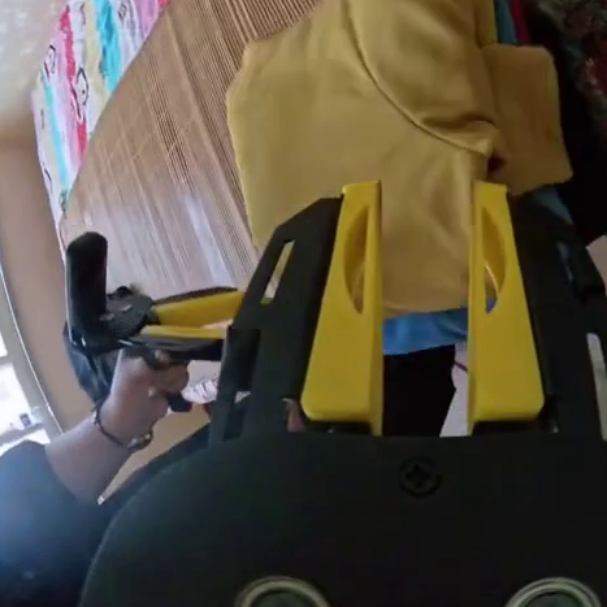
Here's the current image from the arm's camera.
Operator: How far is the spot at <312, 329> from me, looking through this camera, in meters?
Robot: About 0.081 meters from the camera.
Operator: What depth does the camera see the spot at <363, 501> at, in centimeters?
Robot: Looks like 5.2 centimeters.
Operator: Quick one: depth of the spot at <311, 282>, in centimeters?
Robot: Roughly 8.8 centimeters.
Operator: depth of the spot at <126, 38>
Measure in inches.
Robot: Around 31.7 inches.
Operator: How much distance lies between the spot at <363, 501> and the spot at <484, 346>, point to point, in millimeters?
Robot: Approximately 38 millimeters.
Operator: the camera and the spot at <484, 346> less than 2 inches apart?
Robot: No
